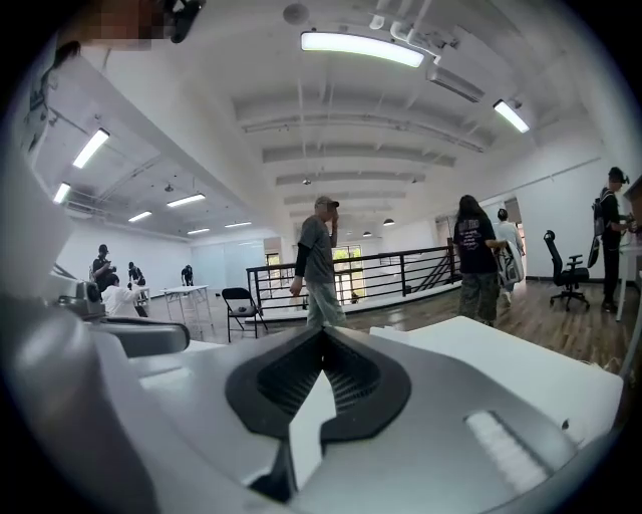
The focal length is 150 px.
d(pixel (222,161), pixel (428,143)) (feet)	14.4
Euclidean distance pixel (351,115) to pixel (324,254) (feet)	7.9
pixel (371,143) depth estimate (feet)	9.9
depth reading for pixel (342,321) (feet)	4.4
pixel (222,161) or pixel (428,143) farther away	pixel (428,143)
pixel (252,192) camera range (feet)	8.7
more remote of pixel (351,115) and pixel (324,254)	pixel (351,115)
